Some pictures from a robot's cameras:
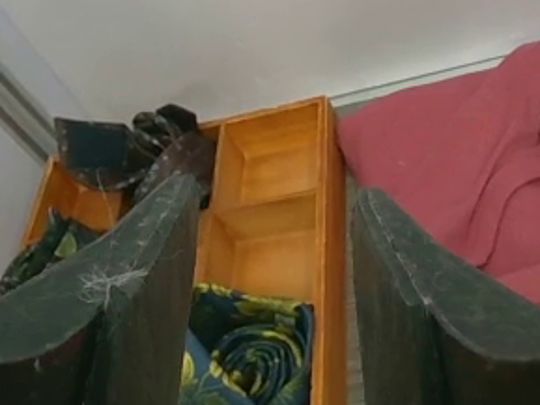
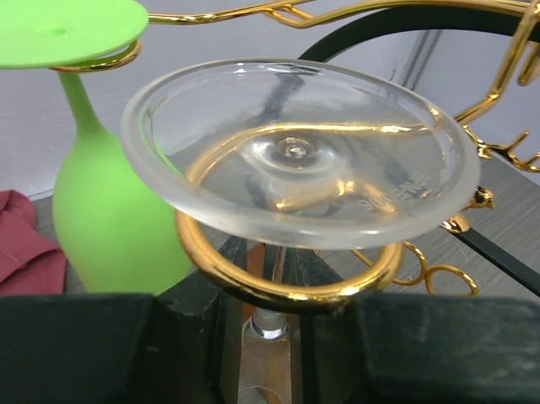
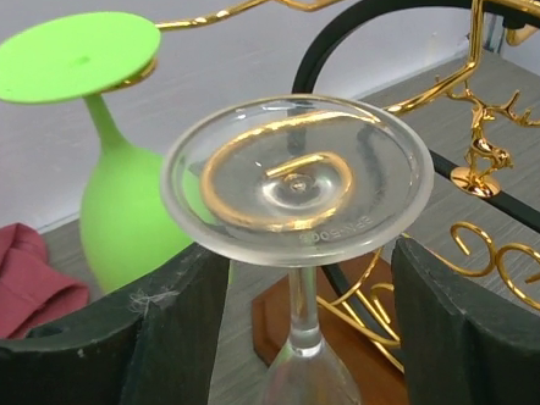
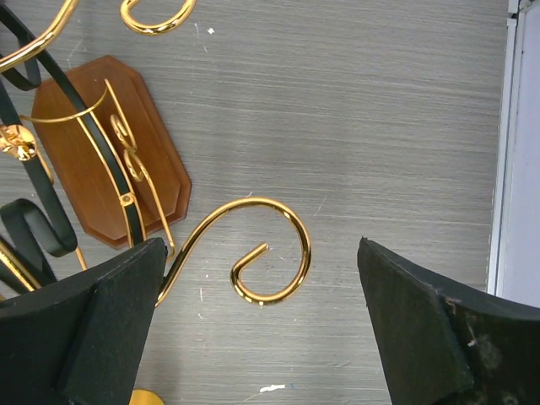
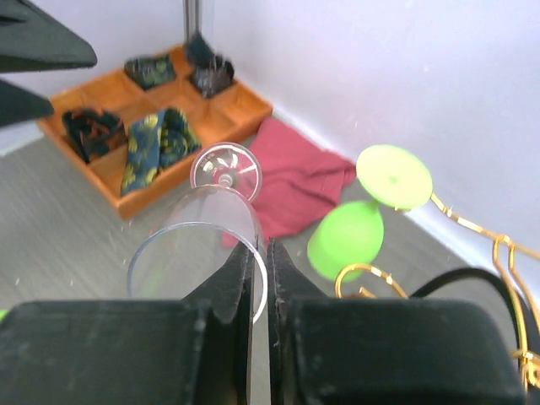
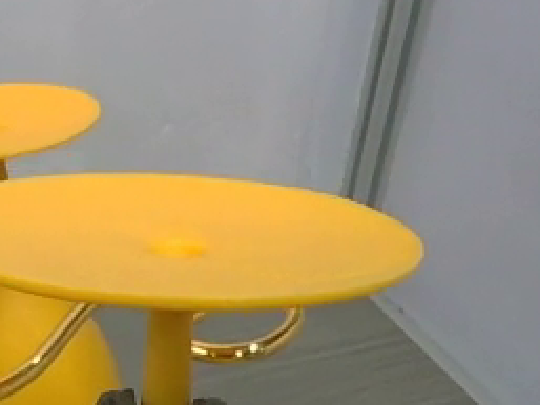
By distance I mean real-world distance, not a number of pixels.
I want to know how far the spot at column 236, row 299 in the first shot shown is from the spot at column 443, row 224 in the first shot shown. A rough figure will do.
140 millimeters.
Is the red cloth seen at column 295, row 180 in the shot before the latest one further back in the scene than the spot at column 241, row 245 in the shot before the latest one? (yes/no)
Yes.
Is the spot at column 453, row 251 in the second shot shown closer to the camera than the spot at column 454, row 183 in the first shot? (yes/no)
Yes.
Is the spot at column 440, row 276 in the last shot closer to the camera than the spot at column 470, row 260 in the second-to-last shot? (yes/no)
No.
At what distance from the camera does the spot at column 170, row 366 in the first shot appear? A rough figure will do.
121 millimeters.
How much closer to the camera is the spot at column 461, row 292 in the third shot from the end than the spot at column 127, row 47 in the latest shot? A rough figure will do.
551 millimeters.
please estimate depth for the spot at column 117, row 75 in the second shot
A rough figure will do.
373 millimeters.
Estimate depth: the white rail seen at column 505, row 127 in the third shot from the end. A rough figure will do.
440 millimeters.
